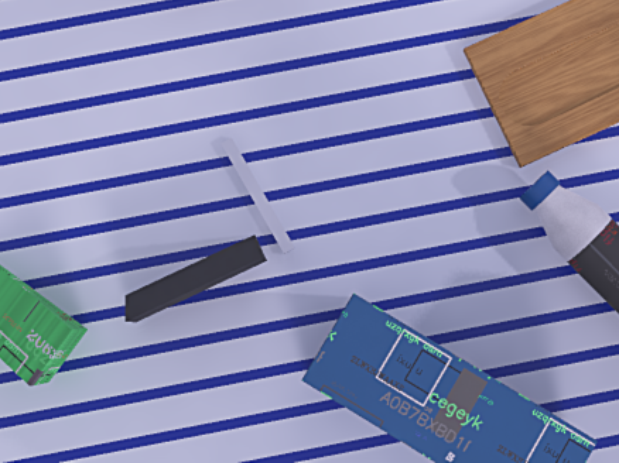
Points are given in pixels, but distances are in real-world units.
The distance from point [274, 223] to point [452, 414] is 22.0 centimetres.
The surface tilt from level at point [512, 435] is 0 deg.
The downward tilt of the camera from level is 86 deg.
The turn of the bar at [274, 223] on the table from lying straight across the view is 60 deg.
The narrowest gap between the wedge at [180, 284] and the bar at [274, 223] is 1.2 centimetres.
